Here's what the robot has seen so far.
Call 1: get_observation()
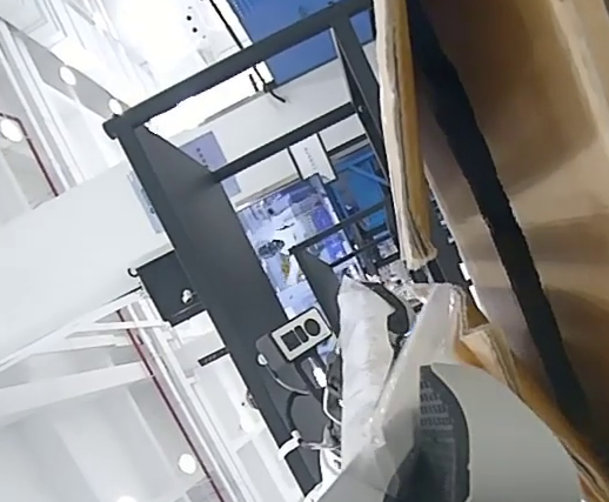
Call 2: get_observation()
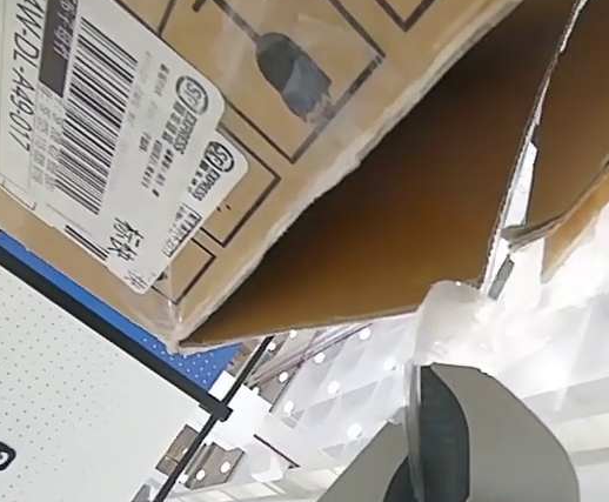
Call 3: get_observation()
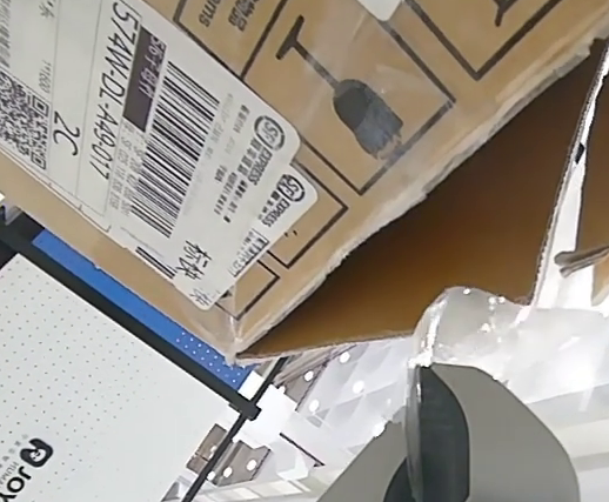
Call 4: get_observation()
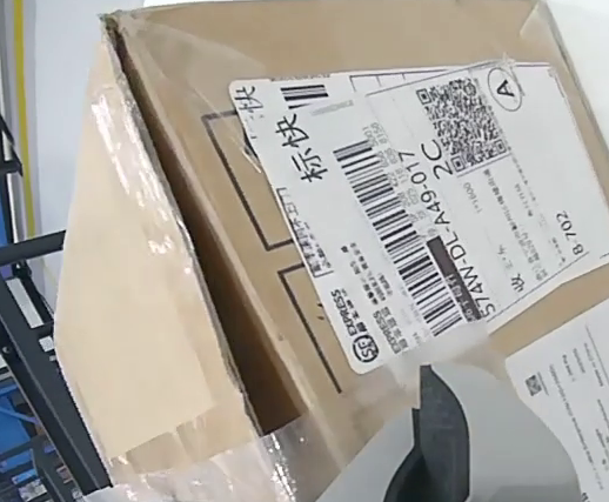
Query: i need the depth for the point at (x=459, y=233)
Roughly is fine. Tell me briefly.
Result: About 155mm from the camera.
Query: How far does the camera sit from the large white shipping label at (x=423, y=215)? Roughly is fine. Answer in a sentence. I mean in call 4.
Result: It's roughly 152mm from the lens.
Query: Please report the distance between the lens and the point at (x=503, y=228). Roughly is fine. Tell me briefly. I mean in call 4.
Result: About 166mm.
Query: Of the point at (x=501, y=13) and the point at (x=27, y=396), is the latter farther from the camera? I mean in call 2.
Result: Yes
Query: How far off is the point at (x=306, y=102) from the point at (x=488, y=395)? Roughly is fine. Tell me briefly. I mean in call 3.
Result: Looks like 68mm.
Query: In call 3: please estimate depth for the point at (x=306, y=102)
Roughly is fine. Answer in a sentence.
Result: I'd estimate 123mm.
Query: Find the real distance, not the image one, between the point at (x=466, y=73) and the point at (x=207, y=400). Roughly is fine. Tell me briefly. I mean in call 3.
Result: Close to 2427mm.
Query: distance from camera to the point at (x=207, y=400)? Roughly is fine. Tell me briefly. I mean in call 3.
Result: 2396mm from the camera.
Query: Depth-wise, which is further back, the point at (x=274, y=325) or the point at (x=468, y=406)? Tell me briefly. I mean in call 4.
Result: The point at (x=274, y=325).
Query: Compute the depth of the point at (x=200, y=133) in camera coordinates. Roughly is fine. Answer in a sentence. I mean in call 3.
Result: I'd estimate 144mm.
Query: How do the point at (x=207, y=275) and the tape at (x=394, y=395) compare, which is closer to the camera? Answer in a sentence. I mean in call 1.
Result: I'd say the tape at (x=394, y=395).
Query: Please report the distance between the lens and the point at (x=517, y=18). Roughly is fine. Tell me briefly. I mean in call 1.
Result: 120mm, roughly.
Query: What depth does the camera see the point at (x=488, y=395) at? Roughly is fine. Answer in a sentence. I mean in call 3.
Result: Its depth is about 99mm.
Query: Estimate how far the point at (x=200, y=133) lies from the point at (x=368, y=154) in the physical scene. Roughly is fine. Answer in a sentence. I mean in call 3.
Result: They're about 42mm apart.
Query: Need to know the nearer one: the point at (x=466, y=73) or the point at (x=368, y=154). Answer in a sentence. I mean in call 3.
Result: That would be the point at (x=466, y=73).
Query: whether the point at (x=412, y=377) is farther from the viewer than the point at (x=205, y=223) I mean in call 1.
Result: No
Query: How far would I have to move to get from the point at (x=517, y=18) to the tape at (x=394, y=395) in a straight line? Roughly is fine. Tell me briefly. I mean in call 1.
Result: Around 82mm.
